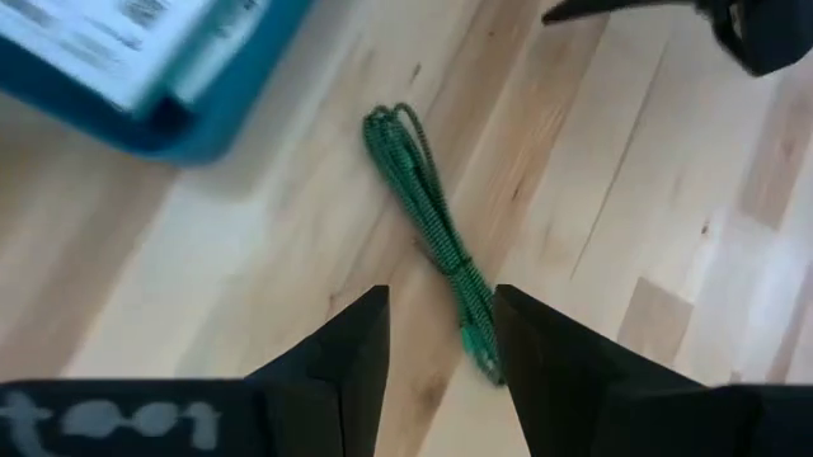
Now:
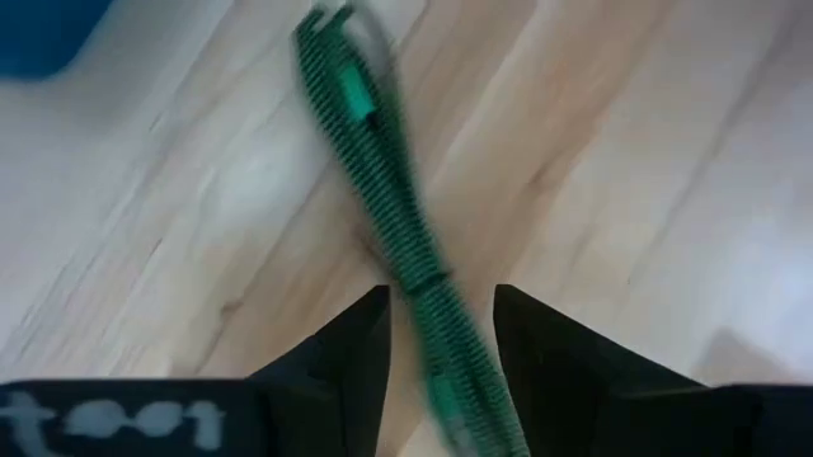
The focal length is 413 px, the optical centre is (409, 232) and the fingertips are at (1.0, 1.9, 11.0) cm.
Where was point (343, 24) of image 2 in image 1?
[396, 116]
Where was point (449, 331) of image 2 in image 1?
[472, 297]
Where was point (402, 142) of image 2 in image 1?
[435, 180]
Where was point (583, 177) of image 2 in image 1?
[544, 188]
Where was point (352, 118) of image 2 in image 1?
[403, 169]
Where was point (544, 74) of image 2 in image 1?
[514, 123]
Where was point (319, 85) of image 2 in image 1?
[383, 151]
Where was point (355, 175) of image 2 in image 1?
[409, 202]
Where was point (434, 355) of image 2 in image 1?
[465, 312]
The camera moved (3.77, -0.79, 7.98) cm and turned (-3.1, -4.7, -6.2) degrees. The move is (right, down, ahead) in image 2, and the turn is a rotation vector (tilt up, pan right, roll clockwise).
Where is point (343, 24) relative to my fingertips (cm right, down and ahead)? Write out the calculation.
Match in image 1: (396, 116)
Lens distortion: small
Without the rotation = (396, 116) rotated by (3.1, 4.7, 6.2) degrees = (444, 92)
Shift in x = 444 - 343 = 101 px
Pixels from centre = 444 - 409 = 35 px
Depth = (focal length * move right - pixels from centre * move ahead) / shift = (413 * 3.77 - 35 * 7.98) / 101 = (1557.01 - 279.3) / 101 = 1277.71 / 101 = 12.7 cm
Right of the camera = (x - centre x) * depth / focal length = (343 - 409) * 12.7 / 413 = -2.0 cm
Down from the camera = (y - centre y) * depth / focal length = (24 - 232) * 12.7 / 413 = -6.4 cm
From the fingertips = (right, down, depth) - fingertips = (-2.0, -6.4, 12.7) - (1.0, 1.9, 11.0) = (-3.0, -8.3, 1.7) cm
If I closed now, would that point be between the fingertips? no
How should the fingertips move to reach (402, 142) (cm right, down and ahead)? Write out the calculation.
Match in image 1: (435, 180)
Lens distortion: small
Without the rotation = (435, 180) rotated by (3.1, 4.7, 6.2) degrees = (476, 162)
Shift in x = 476 - 402 = 74 px
Pixels from centre = 476 - 409 = 67 px
Depth = (focal length * move right - pixels from centre * move ahead) / shift = (413 * 3.77 - 67 * 7.98) / 74 = (1557.01 - 534.66) / 74 = 1022.35 / 74 = 13.8 cm
Right of the camera = (x - centre x) * depth / focal length = (402 - 409) * 13.8 / 413 = -0.2 cm
Down from the camera = (y - centre y) * depth / focal length = (142 - 232) * 13.8 / 413 = -3.0 cm
From the fingertips = (right, down, depth) - fingertips = (-0.2, -3.0, 13.8) - (1.0, 1.9, 11.0) = (-1.2, -4.9, 2.8) cm
If I closed now, would that point be between the fingertips? no
